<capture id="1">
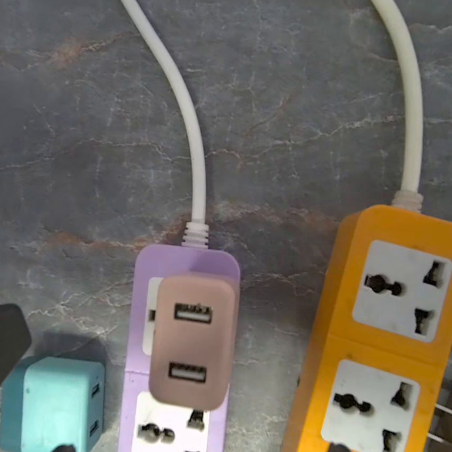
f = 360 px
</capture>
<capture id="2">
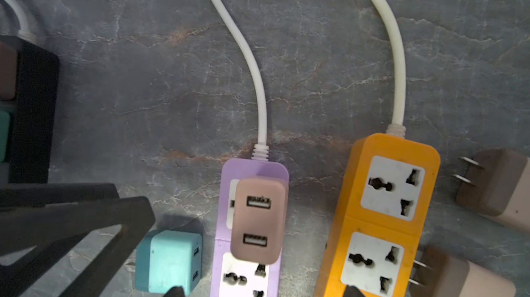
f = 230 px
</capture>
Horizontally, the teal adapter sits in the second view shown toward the left.
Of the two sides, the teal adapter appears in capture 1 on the left.
